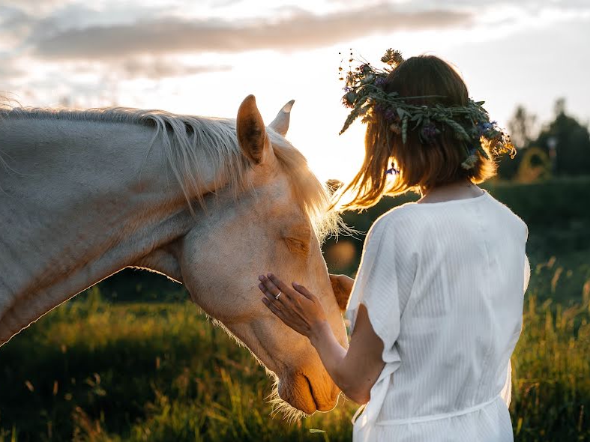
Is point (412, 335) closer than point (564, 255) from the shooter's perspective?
Yes

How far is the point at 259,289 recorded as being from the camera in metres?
2.27

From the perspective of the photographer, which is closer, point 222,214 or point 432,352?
point 432,352

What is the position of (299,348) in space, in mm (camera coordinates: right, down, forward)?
(17, 495, 2387)

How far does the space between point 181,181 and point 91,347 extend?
15.5ft

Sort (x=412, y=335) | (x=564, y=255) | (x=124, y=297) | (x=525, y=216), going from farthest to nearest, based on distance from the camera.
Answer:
1. (x=525, y=216)
2. (x=564, y=255)
3. (x=124, y=297)
4. (x=412, y=335)

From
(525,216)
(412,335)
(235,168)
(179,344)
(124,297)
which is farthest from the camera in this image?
(525,216)

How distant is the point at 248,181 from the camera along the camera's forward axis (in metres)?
2.26

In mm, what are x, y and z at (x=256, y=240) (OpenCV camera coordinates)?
(-139, 72, 2251)

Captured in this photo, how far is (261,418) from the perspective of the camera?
421cm

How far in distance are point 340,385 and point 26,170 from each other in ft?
4.31

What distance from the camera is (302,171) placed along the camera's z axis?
7.66 ft

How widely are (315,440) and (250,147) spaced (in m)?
2.54

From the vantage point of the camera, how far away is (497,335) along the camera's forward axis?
5.98 ft

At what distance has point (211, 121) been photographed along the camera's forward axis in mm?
2324

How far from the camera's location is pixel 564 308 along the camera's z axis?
24.0 ft

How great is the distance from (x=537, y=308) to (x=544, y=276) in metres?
3.56

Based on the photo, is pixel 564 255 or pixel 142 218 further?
pixel 564 255

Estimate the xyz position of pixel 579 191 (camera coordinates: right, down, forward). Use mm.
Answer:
(8417, -878, 18130)

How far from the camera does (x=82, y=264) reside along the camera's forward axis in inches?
89.9

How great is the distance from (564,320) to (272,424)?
256 cm

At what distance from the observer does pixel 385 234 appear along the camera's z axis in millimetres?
1729

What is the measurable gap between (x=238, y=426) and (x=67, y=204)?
2.55 meters
